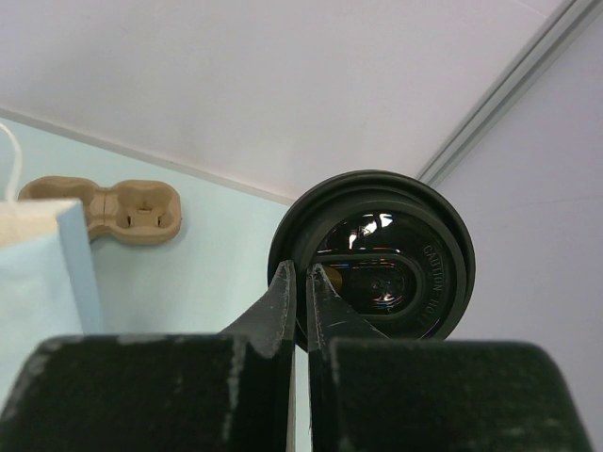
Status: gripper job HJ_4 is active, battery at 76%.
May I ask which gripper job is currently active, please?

The active gripper job is HJ_4.

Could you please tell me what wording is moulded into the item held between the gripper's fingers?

The raised lettering includes the word "CAUTION", followed by what looks like "HOT".

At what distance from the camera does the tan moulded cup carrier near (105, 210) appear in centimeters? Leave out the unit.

52.6

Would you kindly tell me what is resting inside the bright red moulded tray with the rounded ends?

The moulded tray is actually tan rather than bright red, and nothing is clearly visible resting inside it.

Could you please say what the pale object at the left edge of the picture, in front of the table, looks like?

It looks like a blurry, pale blue and cream paper bag or open box, seen only in part.

